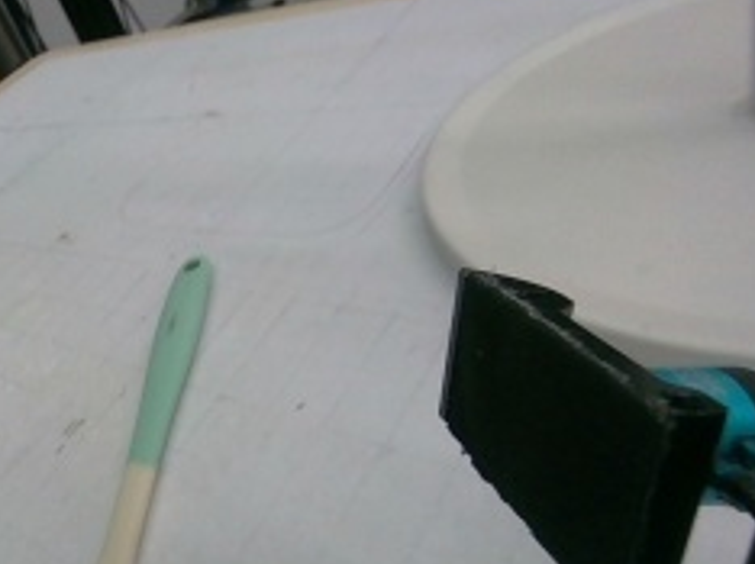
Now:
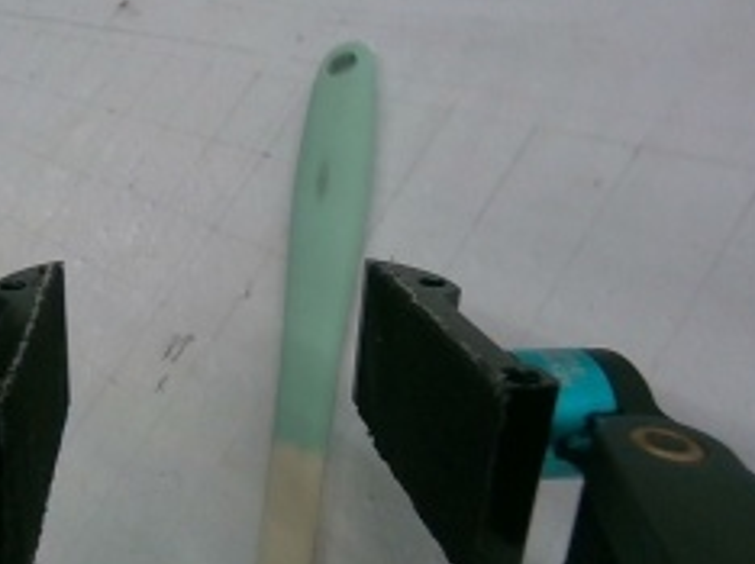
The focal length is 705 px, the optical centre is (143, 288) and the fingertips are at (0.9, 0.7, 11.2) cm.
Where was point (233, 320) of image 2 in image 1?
[112, 409]
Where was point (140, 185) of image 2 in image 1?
[60, 338]
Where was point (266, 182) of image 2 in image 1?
[142, 332]
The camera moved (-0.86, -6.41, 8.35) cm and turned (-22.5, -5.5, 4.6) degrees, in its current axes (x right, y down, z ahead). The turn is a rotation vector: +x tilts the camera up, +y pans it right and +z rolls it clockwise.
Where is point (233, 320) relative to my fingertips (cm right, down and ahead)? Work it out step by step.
In image 1: (112, 409)
Lens distortion: small
Corrected for the turn = (112, 409) rotated by (22.5, 5.5, -4.6) degrees = (179, 128)
Parallax in y = 128 - 320 = -192 px
Pixels from centre = 128 - 288 = -160 px
Depth = (focal length · move down - pixels from centre · move ahead) / parallax = (705 · (-6.41) - (-160) · 8.35) / (-192) = (-4519.05 - (-1336)) / (-192) = -3183.05 / (-192) = 16.6 cm
Right of the camera = (x - centre x) · depth / focal length = (233 - 143) · 16.6 / 705 = 2.1 cm
Down from the camera = (y - centre y) · depth / focal length = (320 - 288) · 16.6 / 705 = 0.8 cm
From the fingertips = (right, down, depth) - fingertips = (2.1, 0.8, 16.6) - (0.9, 0.7, 11.2) = (1.2, 0.1, 5.4) cm
If I closed now, would that point be between the fingertips? no
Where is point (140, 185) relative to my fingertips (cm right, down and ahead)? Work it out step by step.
In image 1: (60, 338)
Lens distortion: small
Corrected for the turn = (60, 338) rotated by (22.5, 5.5, -4.6) degrees = (119, 58)
Parallax in y = 58 - 185 = -127 px
Pixels from centre = 58 - 288 = -230 px
Depth = (focal length · move down - pixels from centre · move ahead) / parallax = (705 · (-6.41) - (-230) · 8.35) / (-127) = (-4519.05 - (-1920.5)) / (-127) = -2598.55 / (-127) = 20.5 cm
Right of the camera = (x - centre x) · depth / focal length = (140 - 143) · 20.5 / 705 = -0.1 cm
Down from the camera = (y - centre y) · depth / focal length = (185 - 288) · 20.5 / 705 = -3.0 cm
From the fingertips = (right, down, depth) - fingertips = (-0.1, -3.0, 20.5) - (0.9, 0.7, 11.2) = (-1.0, -3.7, 9.3) cm
If I closed now, would that point be between the fingertips? no
